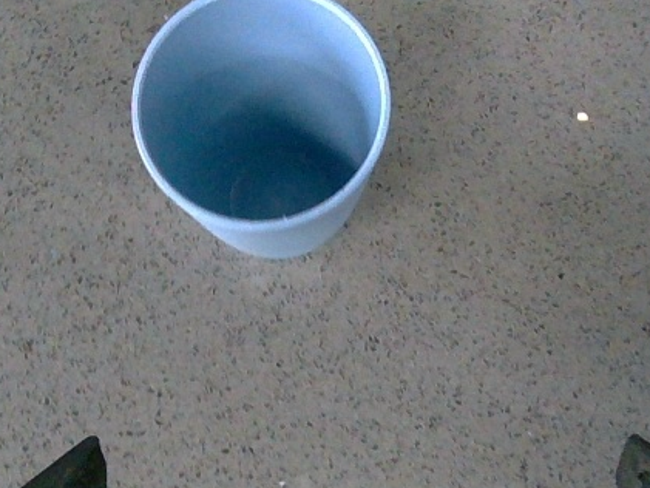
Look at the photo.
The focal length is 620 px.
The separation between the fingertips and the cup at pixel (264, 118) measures 194 millimetres.
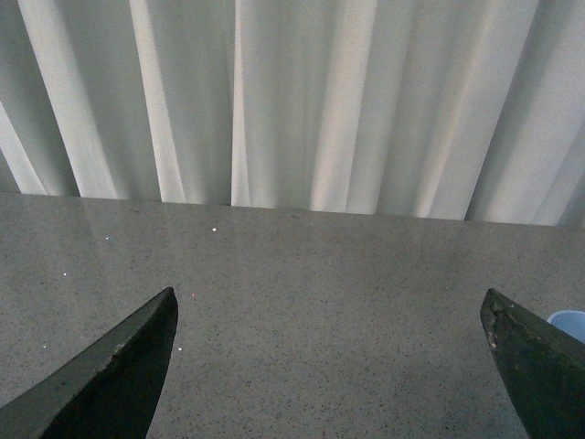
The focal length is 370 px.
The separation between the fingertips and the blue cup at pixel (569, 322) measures 356 millimetres.
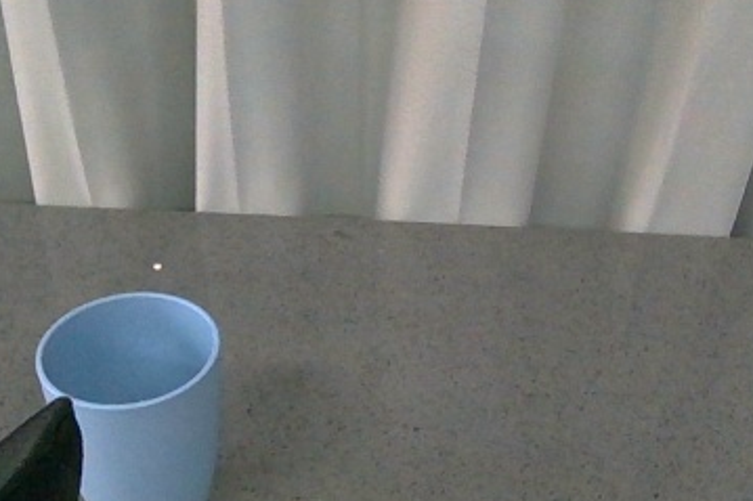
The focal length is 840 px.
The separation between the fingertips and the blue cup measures 261 millimetres.
